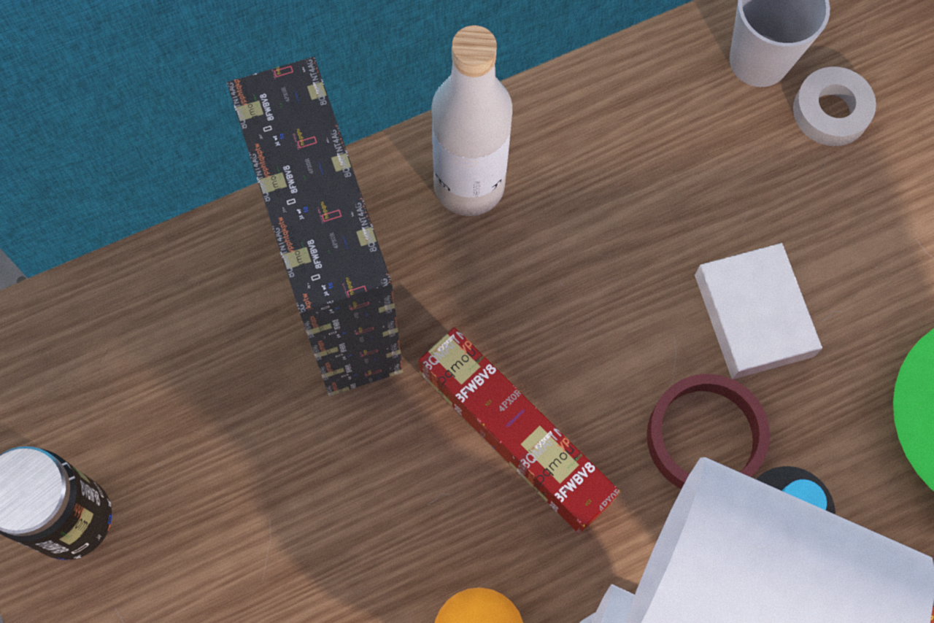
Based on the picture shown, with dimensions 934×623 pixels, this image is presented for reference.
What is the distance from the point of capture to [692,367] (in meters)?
1.05

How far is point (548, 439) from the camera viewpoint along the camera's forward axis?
3.257ft

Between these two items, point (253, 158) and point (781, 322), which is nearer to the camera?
point (253, 158)

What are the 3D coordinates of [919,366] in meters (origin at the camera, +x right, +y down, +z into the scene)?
(0.361, 0.044, 1.043)

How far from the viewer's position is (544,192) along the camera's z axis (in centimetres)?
110.1

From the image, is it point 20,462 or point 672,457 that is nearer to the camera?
point 20,462

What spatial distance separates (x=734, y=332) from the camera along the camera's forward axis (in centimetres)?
103.7

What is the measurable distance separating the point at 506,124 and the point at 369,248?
0.18m

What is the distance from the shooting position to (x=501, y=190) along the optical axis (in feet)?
3.55

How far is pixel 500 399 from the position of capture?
1.00 metres

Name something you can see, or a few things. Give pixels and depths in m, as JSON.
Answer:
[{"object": "box", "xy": [320, 224], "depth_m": 0.856}, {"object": "cup", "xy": [778, 25], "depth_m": 1.128}]

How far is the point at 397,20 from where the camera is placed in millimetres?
1675

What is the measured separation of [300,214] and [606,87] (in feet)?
1.25

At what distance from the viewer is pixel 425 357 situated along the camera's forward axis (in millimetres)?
1011

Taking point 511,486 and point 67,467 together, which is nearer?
point 67,467

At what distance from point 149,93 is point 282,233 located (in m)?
0.79

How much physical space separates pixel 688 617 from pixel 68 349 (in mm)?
641

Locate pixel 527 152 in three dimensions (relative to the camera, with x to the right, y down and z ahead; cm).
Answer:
(5.2, -13.5, 111.2)
